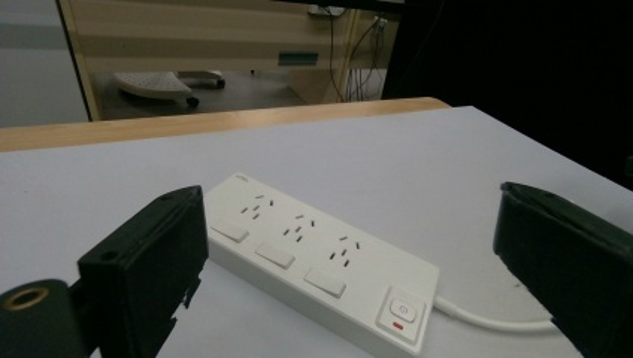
### Where in the image can you see the strip?
<317, 263>

